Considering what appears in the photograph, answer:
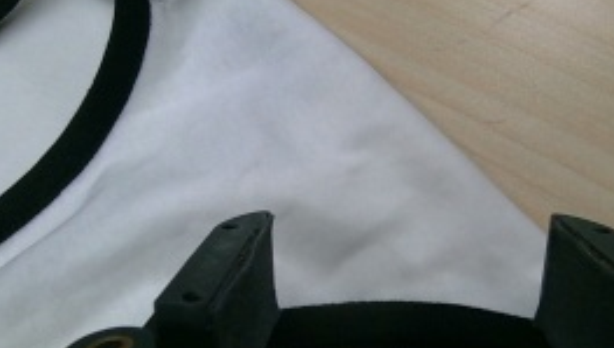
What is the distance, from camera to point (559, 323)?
8.4 centimetres

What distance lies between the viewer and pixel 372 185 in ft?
0.449

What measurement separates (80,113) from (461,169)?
0.357ft

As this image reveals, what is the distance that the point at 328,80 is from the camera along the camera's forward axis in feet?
0.504

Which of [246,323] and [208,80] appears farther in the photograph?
[208,80]

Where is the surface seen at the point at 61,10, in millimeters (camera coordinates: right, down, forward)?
(-77, -52, 175)

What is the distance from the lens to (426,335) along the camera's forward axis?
11.3cm

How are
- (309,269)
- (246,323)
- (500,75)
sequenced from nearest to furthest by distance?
1. (246,323)
2. (309,269)
3. (500,75)

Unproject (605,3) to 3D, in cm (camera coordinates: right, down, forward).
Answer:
(9.7, -5.6, 15.9)

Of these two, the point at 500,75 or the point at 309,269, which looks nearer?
the point at 309,269

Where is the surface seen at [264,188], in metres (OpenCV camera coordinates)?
(-0.011, 0.004, 0.140)

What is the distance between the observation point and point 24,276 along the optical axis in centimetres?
13.5

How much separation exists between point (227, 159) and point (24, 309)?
0.062 meters

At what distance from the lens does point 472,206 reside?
13.1cm

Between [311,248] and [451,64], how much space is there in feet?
0.235

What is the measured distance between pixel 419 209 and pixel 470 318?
0.032m

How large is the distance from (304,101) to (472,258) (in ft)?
0.215

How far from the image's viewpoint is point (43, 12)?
175 mm

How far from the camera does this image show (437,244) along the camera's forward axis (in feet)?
0.417

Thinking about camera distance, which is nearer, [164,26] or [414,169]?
[414,169]

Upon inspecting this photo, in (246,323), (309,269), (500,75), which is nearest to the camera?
(246,323)

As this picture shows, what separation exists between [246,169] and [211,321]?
3.21 inches

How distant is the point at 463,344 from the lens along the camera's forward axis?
0.364ft
